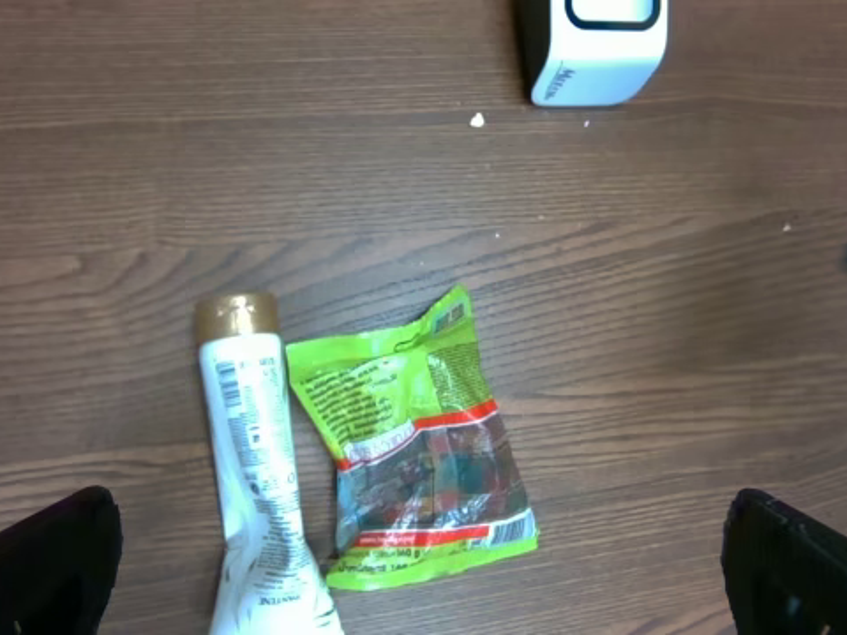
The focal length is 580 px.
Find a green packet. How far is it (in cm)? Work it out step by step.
Location: (436, 517)
Endpoints: (367, 333), (439, 575)
Span in the image = √((439 − 367)² + (575 − 333)²) = 252 px
Actual span ≈ 15.3 cm
Distance = focal length × actual span ÷ span in the image = 580 × 15.3 ÷ 252 = 35.2 cm
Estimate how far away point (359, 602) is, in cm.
35.4
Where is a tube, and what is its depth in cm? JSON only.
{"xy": [272, 600], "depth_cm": 30.4}
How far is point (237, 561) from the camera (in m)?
0.323
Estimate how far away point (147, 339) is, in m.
0.356
